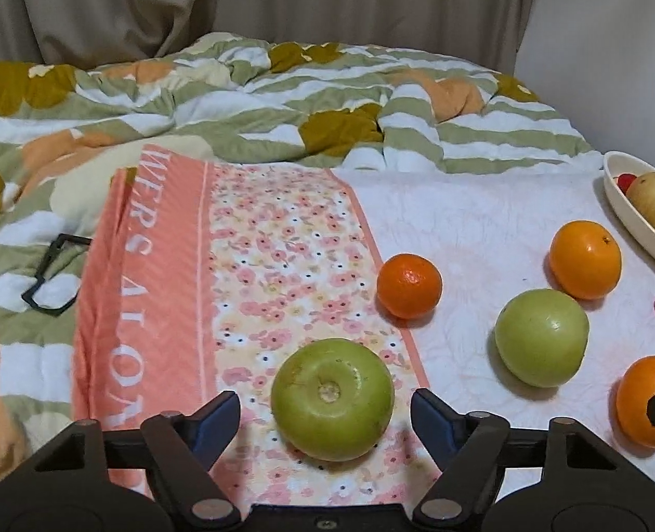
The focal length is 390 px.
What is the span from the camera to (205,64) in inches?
34.57

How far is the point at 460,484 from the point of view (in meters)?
0.066

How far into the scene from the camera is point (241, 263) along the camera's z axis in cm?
23.9

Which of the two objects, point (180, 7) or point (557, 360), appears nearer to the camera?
point (557, 360)

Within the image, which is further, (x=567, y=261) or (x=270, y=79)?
(x=270, y=79)

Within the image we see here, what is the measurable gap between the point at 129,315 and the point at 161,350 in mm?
32

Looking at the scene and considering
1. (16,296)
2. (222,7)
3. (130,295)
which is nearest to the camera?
(130,295)

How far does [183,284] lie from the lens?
0.738 feet

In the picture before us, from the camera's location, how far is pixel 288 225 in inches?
10.36

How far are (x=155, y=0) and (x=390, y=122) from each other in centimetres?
82.3

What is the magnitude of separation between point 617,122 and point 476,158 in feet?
1.971

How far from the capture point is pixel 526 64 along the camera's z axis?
1162mm

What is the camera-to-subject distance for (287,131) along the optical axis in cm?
67.7

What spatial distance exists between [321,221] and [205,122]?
1.852 feet

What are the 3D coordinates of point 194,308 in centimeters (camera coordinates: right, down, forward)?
(-7.7, 2.3, 21.5)

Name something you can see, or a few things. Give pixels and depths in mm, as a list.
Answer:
- green apple [332,398]: 140 mm

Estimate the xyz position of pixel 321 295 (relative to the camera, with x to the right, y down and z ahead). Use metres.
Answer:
(-0.004, 0.017, 0.228)

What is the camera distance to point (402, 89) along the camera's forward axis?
76.8 cm
